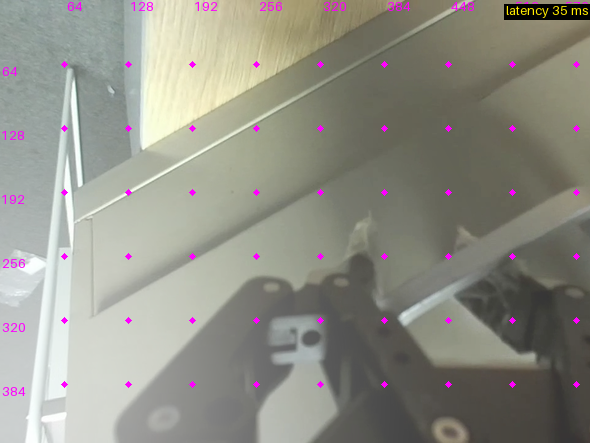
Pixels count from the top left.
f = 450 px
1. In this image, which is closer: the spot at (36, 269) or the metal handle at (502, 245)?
The metal handle at (502, 245)
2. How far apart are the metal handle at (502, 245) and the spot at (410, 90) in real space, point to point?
14.2 cm
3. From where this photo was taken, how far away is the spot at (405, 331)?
9.5 cm
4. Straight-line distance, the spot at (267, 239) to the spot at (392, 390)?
16.0 cm
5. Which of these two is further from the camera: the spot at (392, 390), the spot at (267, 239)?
The spot at (267, 239)
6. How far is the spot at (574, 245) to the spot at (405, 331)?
10.5 cm
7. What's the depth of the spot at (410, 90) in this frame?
25.8 cm
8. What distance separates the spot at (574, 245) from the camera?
16.0 cm
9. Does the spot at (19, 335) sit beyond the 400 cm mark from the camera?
No
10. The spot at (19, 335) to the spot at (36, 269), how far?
33.8 cm
